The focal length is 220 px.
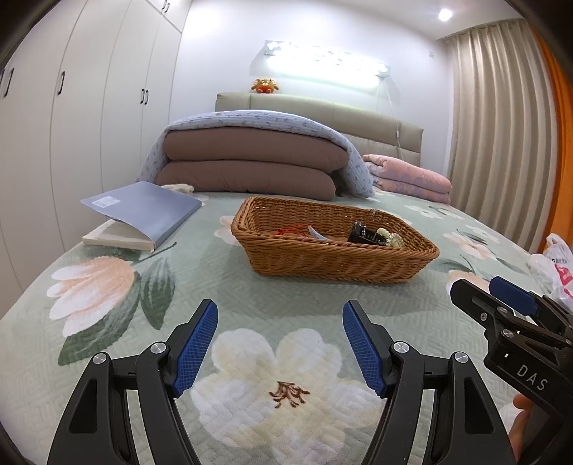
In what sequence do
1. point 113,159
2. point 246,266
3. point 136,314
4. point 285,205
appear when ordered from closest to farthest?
point 136,314
point 246,266
point 285,205
point 113,159

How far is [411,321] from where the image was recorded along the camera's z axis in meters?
0.22

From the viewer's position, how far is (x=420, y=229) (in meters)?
0.56

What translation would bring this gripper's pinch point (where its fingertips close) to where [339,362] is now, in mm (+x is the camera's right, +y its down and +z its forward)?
(50, 67, 38)

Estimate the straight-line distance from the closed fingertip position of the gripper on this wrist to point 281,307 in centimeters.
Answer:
10.5

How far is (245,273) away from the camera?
283 mm

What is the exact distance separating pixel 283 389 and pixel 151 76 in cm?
203.1

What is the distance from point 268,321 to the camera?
21.0 centimetres

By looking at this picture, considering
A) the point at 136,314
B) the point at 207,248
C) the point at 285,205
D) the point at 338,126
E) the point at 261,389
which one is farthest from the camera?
the point at 338,126

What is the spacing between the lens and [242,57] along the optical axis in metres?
1.44

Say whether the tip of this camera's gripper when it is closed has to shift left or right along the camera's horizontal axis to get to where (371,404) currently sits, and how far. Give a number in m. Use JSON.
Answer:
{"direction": "right", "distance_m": 0.070}

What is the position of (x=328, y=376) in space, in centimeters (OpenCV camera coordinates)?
(3.8, 10.7, 15.5)

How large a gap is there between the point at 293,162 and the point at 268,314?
0.59 meters

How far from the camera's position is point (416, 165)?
1.71 metres

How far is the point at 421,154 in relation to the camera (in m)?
1.85

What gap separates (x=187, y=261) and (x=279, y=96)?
172.6 centimetres

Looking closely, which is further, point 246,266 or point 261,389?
point 246,266

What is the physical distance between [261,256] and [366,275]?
14.1cm

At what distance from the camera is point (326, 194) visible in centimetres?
72.3

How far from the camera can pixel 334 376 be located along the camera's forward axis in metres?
0.15

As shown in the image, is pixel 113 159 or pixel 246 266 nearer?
pixel 246 266

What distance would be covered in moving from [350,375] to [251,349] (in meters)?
0.09

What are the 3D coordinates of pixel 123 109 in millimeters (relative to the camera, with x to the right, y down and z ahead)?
(-1052, -898, 974)

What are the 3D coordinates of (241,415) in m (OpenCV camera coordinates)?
(-0.028, 0.118, 0.117)

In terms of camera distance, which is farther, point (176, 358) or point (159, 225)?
point (159, 225)

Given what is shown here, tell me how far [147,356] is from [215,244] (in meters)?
0.29

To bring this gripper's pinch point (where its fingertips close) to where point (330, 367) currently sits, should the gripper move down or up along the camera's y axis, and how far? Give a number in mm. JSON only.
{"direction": "down", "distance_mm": 69}
